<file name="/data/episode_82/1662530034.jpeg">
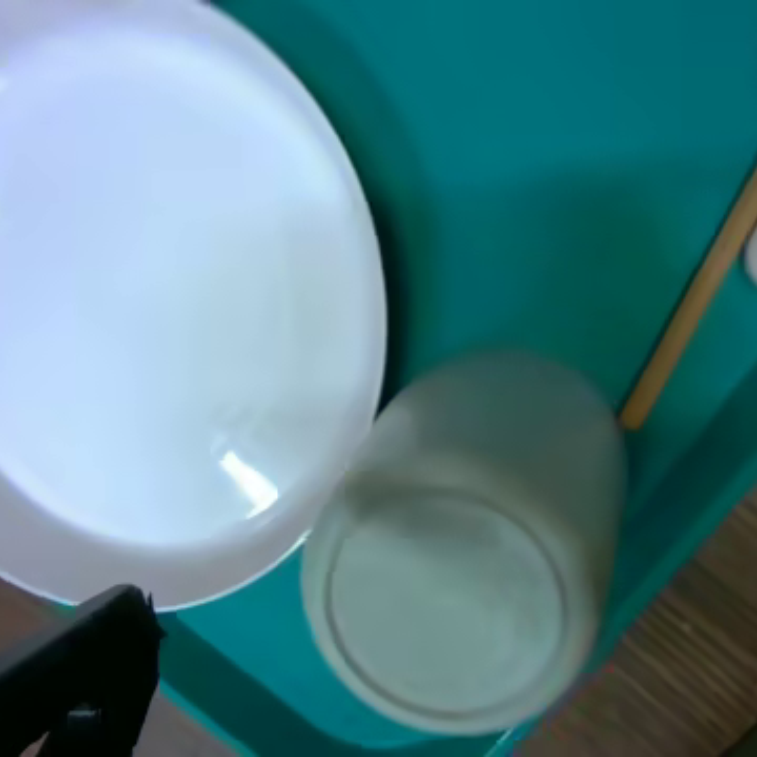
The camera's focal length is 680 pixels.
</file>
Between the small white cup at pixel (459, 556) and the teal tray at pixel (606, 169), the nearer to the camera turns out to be the small white cup.
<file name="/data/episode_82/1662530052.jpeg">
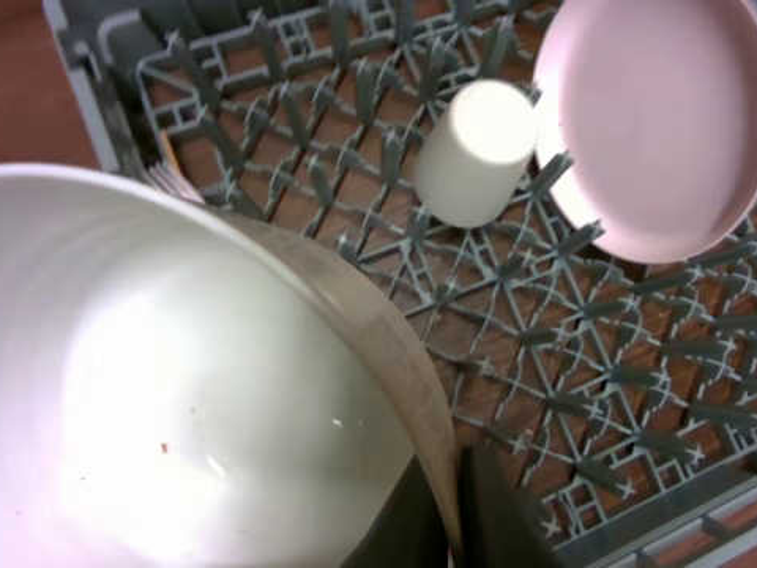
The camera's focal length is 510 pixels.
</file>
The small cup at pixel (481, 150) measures 64 millimetres across.
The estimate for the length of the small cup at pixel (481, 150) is 104 millimetres.
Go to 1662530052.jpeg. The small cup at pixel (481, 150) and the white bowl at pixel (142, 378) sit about 226 millimetres from each other.
